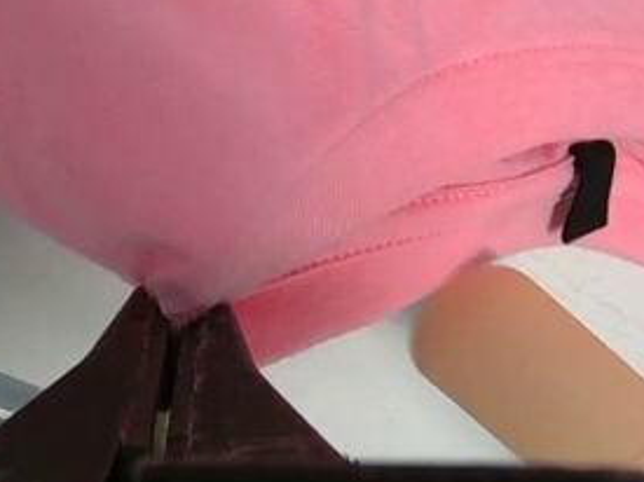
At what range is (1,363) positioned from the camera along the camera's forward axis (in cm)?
21.5

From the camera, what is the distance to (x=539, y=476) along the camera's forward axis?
36 mm

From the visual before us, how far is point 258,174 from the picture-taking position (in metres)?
0.160

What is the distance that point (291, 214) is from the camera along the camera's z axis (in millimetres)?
160

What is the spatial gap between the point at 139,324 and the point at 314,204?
4.9 centimetres

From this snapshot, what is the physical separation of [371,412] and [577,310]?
0.198 ft

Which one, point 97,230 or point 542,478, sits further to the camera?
point 97,230

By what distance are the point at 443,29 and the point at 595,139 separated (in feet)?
0.150

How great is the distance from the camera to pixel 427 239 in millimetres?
183

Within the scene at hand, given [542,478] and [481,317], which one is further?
[481,317]

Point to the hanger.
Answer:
(610, 412)

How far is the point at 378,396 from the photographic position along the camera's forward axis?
25.1 centimetres

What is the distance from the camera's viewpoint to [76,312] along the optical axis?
0.689ft

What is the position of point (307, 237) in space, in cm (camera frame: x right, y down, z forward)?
(-0.3, -0.1, 16.0)

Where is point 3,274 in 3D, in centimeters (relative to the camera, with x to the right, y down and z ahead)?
(-7.1, 0.8, 19.9)

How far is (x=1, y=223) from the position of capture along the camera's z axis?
0.623 ft

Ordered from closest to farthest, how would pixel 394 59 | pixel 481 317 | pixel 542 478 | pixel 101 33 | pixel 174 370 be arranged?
1. pixel 542 478
2. pixel 174 370
3. pixel 101 33
4. pixel 394 59
5. pixel 481 317
